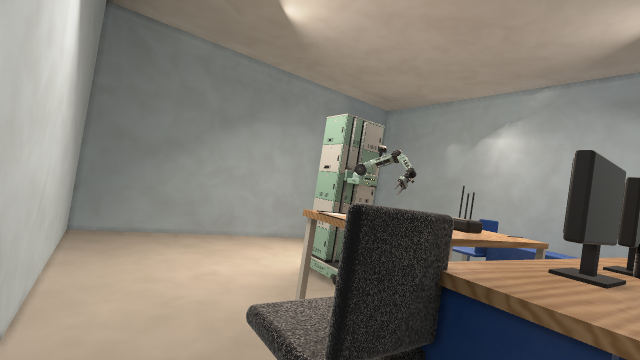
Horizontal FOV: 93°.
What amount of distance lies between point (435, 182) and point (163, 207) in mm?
4183

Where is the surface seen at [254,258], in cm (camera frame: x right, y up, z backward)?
(-74.9, -89.7, -346.8)

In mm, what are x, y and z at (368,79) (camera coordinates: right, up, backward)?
(750, 1554, -4693)

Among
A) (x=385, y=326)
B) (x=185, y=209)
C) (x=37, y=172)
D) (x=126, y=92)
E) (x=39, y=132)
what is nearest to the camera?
(x=385, y=326)

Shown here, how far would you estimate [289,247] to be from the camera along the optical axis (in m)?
4.343

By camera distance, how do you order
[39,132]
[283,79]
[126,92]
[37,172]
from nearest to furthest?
[39,132] → [37,172] → [126,92] → [283,79]

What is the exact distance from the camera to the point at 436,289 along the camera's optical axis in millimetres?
857

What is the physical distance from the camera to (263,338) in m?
0.887

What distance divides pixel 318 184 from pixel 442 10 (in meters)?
2.053

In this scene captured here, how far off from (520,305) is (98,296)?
2.330 meters

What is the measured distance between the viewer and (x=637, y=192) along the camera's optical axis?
1325 mm

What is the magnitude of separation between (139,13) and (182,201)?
239.0cm

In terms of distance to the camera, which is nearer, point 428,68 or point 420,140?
point 428,68

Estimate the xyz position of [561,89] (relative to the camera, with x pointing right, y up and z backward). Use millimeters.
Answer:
(3058, 1146, -3843)

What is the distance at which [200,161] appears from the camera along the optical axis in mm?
4231

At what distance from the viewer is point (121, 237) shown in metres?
3.480

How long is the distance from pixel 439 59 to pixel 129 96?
150.02 inches

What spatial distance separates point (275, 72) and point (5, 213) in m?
4.082

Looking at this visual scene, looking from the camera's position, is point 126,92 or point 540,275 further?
point 126,92

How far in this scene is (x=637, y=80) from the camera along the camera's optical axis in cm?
328.6

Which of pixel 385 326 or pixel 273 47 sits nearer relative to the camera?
pixel 385 326

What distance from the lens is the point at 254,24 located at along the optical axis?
3546mm

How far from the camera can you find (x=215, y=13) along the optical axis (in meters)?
3.435
